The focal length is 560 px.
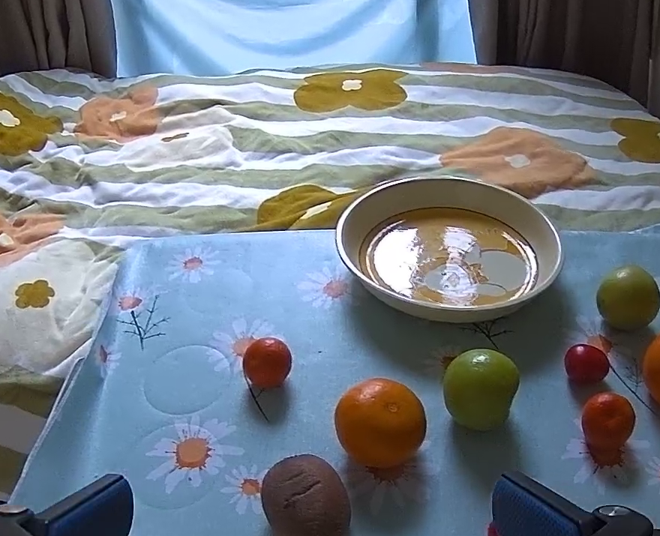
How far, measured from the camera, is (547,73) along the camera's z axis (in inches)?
56.02

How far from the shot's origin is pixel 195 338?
45.1cm

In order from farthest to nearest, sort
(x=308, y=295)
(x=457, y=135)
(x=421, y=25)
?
(x=421, y=25)
(x=457, y=135)
(x=308, y=295)

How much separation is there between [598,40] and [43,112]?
1594 millimetres

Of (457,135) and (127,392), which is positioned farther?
(457,135)

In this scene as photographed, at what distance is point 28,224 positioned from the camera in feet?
3.283

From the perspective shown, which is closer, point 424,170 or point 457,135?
point 424,170

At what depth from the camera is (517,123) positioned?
1.156m

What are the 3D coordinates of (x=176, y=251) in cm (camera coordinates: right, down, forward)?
(-15.4, -1.9, 55.0)

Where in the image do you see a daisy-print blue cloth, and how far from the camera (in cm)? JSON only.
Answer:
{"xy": [202, 387], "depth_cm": 40.9}

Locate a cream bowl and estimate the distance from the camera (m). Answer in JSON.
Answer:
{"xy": [449, 208], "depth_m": 0.561}

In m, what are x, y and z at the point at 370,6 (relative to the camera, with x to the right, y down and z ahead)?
(0.129, -0.828, 1.622)

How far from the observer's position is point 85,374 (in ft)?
1.289

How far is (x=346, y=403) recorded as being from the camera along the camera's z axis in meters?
0.338

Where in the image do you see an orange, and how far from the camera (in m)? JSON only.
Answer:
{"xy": [379, 423], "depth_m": 0.325}

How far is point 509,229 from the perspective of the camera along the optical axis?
526 millimetres

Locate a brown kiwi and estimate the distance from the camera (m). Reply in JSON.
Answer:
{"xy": [307, 501], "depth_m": 0.293}

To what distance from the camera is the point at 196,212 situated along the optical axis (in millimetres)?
965

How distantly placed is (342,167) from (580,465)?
2.577 ft

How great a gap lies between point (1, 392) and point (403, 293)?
605 millimetres

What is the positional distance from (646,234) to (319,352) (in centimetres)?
41.1
